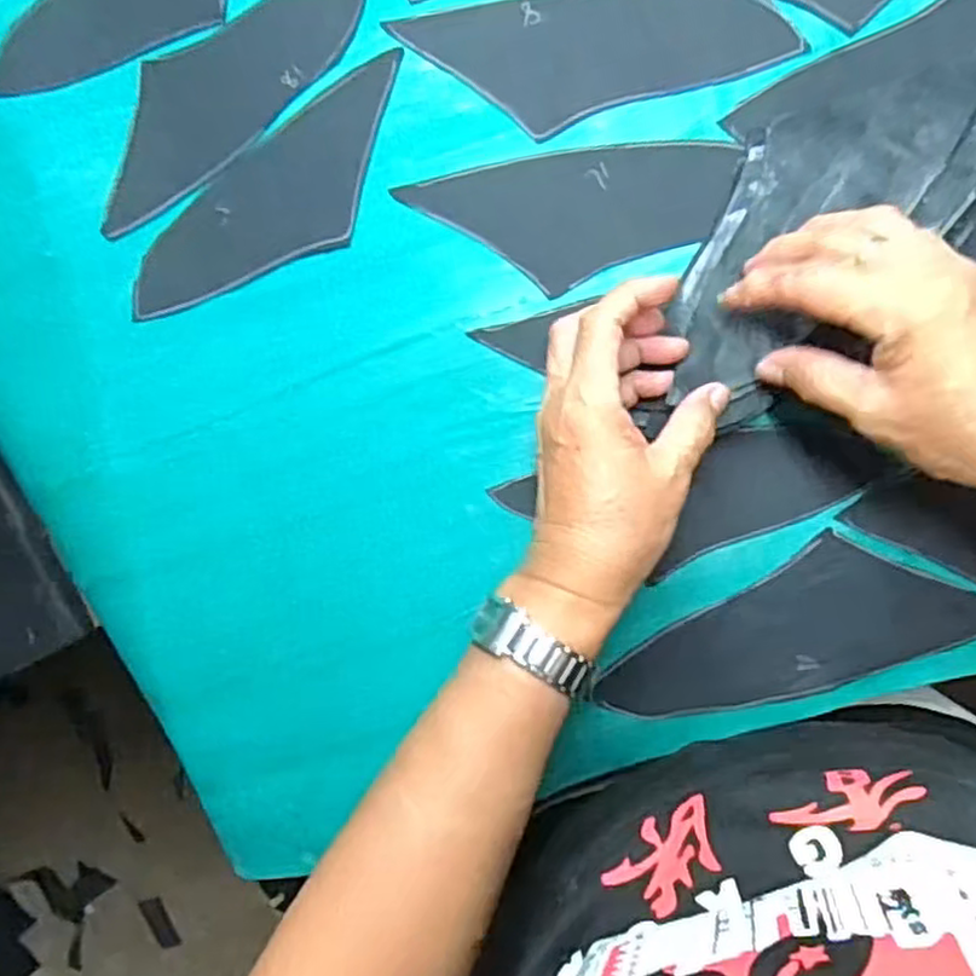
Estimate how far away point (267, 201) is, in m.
0.44
